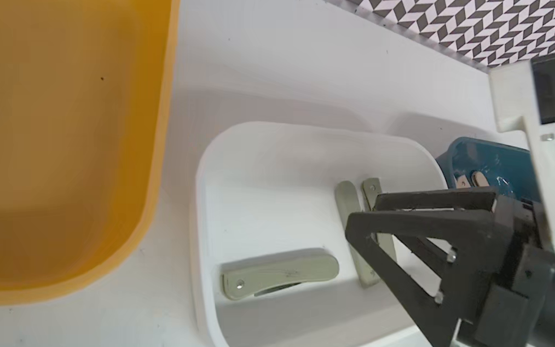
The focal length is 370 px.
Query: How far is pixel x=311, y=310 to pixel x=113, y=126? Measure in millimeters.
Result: 207 mm
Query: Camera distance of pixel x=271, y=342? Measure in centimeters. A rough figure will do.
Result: 31 cm
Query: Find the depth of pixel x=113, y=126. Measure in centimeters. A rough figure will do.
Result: 31 cm
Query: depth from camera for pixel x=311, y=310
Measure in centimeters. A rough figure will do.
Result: 33 cm
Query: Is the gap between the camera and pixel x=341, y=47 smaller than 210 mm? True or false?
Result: false
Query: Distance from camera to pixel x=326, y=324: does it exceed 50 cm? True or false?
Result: false
